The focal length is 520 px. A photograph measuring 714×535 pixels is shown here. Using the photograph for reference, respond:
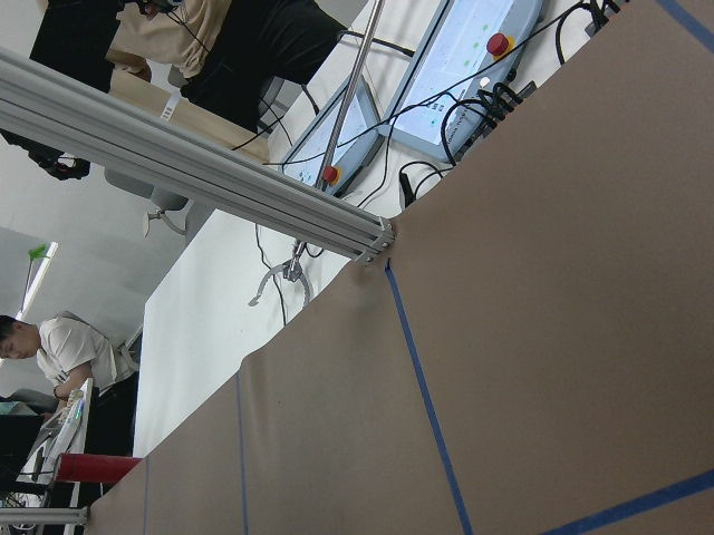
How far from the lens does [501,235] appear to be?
0.544m

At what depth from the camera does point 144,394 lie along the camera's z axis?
1567 millimetres

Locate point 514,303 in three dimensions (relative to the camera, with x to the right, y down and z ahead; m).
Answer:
(0.154, 0.037, 0.507)

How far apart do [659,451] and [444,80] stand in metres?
0.614

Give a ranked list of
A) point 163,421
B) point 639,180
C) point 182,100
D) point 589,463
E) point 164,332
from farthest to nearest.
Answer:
point 164,332 → point 163,421 → point 182,100 → point 639,180 → point 589,463

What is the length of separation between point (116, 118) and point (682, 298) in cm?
49.6

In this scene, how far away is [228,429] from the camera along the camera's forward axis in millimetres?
887

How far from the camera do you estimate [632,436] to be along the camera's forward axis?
0.394 metres

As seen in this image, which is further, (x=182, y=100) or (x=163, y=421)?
(x=163, y=421)

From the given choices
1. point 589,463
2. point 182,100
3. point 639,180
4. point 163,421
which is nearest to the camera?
point 589,463

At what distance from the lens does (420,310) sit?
60.5 centimetres

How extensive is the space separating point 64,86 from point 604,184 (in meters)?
0.486

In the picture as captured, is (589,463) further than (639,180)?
No

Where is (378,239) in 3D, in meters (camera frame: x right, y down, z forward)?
(0.026, -0.034, 0.660)

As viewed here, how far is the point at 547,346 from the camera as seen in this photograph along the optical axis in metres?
0.469

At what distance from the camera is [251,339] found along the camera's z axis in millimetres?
1137

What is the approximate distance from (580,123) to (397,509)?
44.1 centimetres

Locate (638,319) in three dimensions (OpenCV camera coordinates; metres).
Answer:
(0.225, 0.043, 0.414)

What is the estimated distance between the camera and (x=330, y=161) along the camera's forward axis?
0.984 meters

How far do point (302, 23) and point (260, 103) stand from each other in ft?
0.918

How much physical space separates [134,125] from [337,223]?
0.816 ft

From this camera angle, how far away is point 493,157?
582 millimetres

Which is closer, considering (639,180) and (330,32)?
(639,180)
